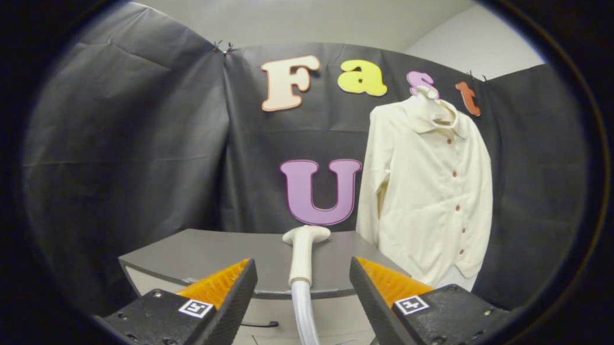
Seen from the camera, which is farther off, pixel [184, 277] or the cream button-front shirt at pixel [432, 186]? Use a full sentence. For pixel [184, 277] versus the cream button-front shirt at pixel [432, 186], the deeper object is the cream button-front shirt at pixel [432, 186].
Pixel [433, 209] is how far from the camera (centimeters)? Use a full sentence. From where the picture was taken, pixel [433, 209] is about 36.9 centimeters away.
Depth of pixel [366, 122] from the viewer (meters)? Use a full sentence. Pixel [366, 122] is at a depth of 0.755 meters.
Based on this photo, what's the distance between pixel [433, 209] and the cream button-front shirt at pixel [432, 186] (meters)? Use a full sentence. The straight-line distance between pixel [433, 209] and the cream button-front shirt at pixel [432, 186] is 0.061 meters.
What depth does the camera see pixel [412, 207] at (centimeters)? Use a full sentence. The z-distance from the camera to pixel [412, 207] is 36.9 centimeters.
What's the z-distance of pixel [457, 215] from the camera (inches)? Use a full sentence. Pixel [457, 215] appears at a camera distance of 14.6 inches.
